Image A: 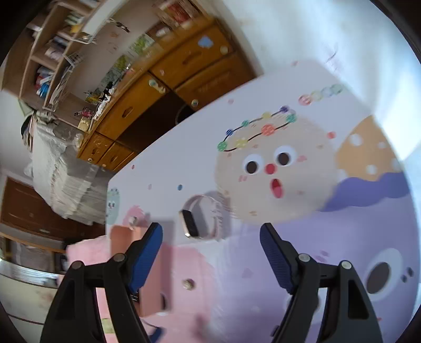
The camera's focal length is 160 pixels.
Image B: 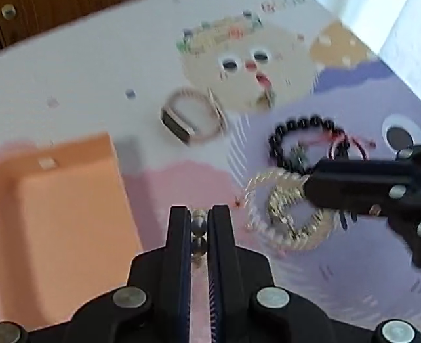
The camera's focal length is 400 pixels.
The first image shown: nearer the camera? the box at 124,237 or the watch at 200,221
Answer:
the watch
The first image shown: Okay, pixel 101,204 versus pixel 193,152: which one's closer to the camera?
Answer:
pixel 193,152
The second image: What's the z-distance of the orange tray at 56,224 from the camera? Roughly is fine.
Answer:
366 mm
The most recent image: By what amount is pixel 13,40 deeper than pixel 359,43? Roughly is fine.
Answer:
354 mm
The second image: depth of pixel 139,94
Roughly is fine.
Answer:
450 mm
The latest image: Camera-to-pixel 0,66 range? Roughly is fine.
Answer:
445 mm
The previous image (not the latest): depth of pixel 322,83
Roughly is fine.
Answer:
176 mm
